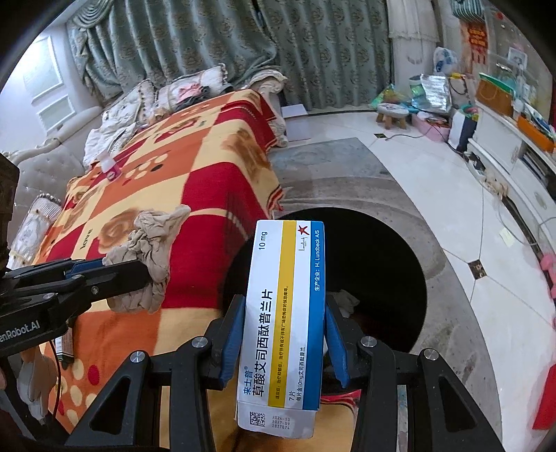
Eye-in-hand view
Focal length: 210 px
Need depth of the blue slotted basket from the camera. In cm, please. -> Not visible
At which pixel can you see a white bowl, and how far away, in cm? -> Not in this picture
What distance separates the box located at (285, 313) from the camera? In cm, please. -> 10.2
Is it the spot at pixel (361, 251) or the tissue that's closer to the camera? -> tissue
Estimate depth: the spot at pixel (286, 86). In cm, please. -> 151.5
